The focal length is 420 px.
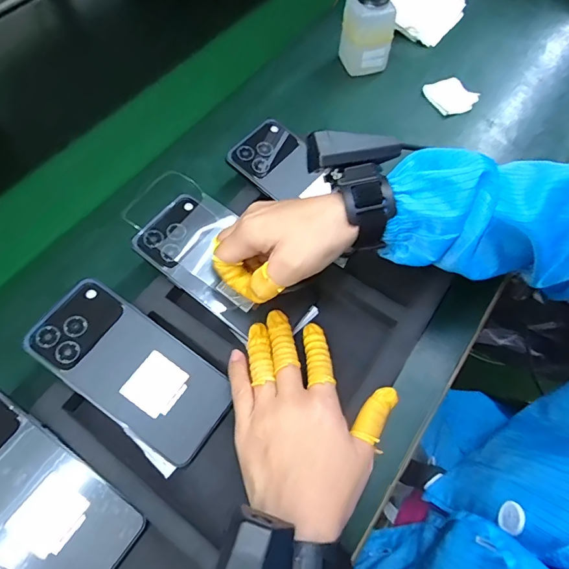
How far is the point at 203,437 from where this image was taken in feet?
1.067

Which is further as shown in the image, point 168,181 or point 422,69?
point 422,69

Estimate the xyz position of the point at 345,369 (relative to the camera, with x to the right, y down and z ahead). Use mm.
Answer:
(54, 74, 366)

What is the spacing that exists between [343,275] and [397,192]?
4.04 inches

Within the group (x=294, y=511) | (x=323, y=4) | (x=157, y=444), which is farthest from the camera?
(x=323, y=4)

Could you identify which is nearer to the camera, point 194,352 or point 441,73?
point 194,352

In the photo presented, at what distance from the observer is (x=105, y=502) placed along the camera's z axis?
11.64 inches

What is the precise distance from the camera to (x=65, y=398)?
32.5 cm

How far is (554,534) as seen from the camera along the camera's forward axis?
9.08 inches

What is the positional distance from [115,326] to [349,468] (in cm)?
21.1

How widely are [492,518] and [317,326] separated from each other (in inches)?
6.99

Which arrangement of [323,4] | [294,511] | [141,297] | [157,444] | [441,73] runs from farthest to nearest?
[323,4] → [441,73] → [141,297] → [157,444] → [294,511]

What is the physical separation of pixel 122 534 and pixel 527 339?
566mm

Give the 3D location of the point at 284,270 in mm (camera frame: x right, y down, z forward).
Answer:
(0, -10, 286)

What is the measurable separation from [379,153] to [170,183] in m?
0.190

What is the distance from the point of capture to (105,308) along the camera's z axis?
0.341 m

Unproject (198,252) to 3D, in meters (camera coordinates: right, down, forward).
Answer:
(-0.077, -0.029, 0.376)

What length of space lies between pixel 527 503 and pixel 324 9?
0.642 m

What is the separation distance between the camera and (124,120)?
0.594 metres

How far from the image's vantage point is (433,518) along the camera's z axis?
0.339m

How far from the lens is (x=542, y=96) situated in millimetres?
529

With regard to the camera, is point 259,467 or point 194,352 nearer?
point 259,467

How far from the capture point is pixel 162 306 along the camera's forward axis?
0.361 m
